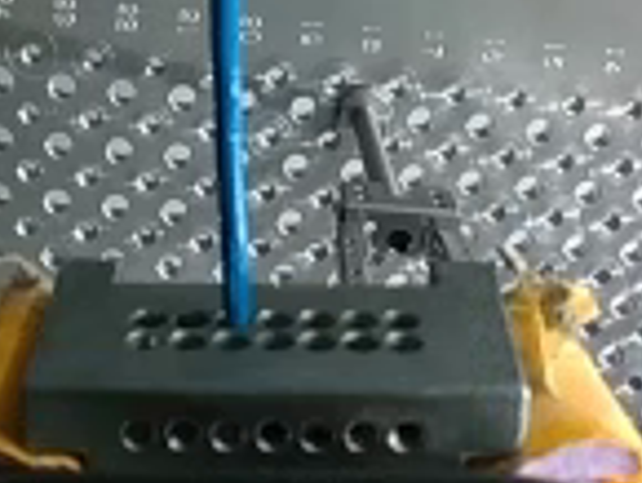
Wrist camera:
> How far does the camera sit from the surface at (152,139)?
It's about 46.8 cm away.
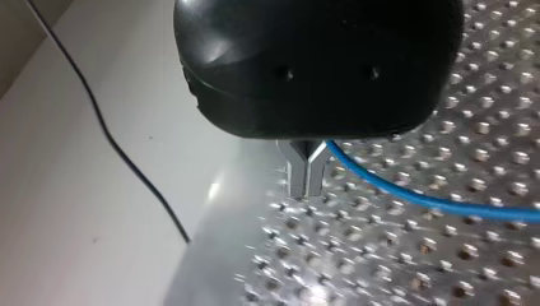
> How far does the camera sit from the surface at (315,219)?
It's about 24.4 cm away.
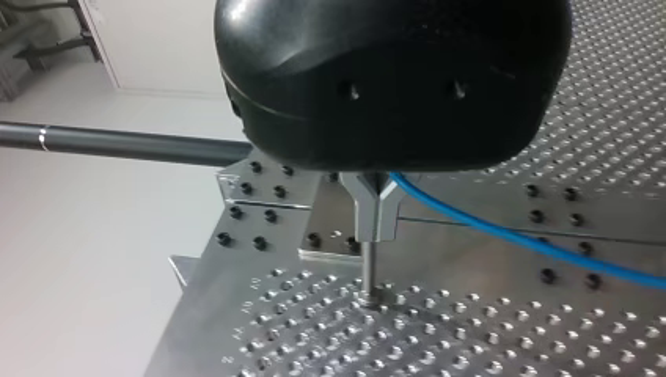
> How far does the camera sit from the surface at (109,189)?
It's about 148.6 cm away.
